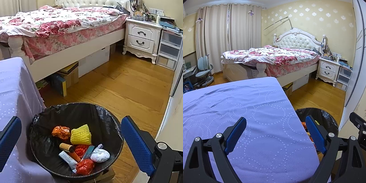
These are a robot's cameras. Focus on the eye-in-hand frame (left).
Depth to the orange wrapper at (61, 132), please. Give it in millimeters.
426 millimeters
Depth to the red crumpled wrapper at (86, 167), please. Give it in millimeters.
338 millimeters
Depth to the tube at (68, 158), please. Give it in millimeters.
376 millimeters
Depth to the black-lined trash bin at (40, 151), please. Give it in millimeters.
346 millimeters
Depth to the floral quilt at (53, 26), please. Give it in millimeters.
869 millimeters
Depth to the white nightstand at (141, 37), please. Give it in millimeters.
1743 millimeters
